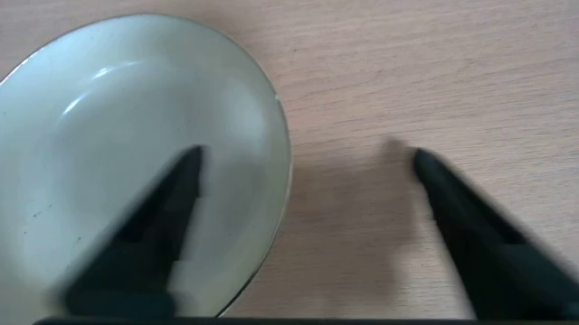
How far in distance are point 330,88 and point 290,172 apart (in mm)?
55

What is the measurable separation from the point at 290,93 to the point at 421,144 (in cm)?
7.2

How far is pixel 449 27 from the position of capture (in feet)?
0.55

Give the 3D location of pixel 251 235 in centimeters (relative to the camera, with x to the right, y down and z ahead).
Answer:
(-1.7, 3.5, 13.9)

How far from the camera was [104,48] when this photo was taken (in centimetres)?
15.8

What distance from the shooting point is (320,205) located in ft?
0.46

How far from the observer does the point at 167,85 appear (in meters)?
0.16

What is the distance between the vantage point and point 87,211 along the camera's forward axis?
15.7 cm

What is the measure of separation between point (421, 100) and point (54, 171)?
0.657 feet

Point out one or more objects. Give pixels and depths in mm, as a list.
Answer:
- dish (108,162): 159 mm

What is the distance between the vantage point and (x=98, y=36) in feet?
0.50

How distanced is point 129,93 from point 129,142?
0.093 feet

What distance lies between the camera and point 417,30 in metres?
0.17

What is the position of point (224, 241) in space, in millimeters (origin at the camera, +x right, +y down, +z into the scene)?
(-31, 39, 143)

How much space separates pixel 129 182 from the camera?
0.15 metres
